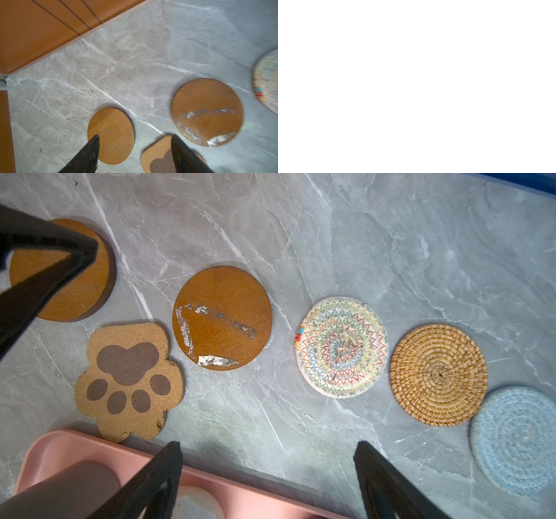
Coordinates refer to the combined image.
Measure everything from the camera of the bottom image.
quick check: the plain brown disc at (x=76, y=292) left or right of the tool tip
left
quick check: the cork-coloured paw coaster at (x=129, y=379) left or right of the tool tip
left
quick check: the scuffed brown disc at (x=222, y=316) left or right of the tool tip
left
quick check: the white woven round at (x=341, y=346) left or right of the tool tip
right
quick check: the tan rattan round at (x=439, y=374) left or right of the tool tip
right
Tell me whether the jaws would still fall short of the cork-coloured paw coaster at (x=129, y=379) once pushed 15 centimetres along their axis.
No.
